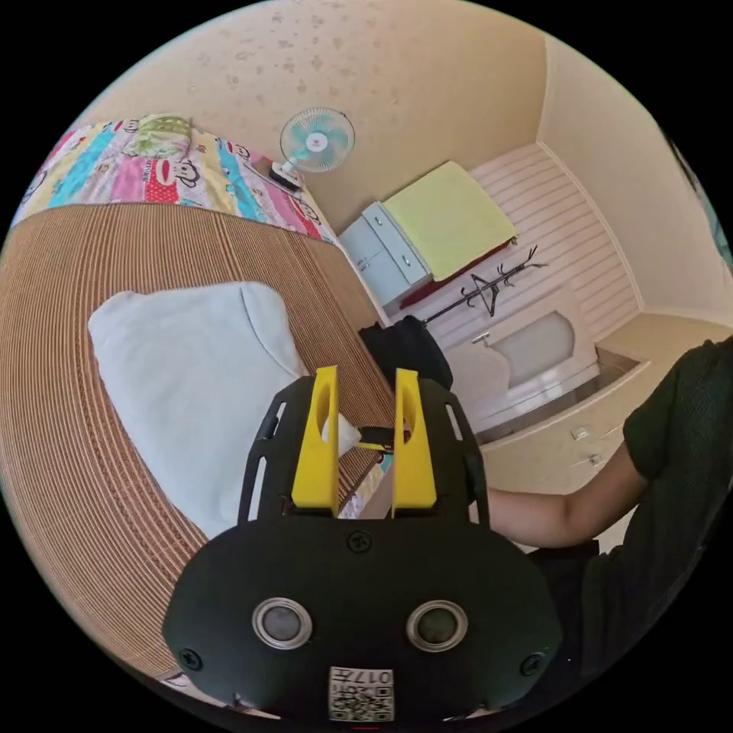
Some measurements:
The spot at pixel (208, 466) is less than 9 centimetres from camera, true?
Answer: nope
Say the depth of the spot at pixel (410, 550). Report lengths in cm. No need to be exact.
Answer: 4 centimetres
camera-to-spot at pixel (548, 371) minus camera-to-spot at pixel (440, 450), in cm? No need to be exact.
Answer: 157 centimetres
How far from the camera would you say the spot at pixel (492, 389) is, in cm? No need to be exact.
Answer: 194 centimetres
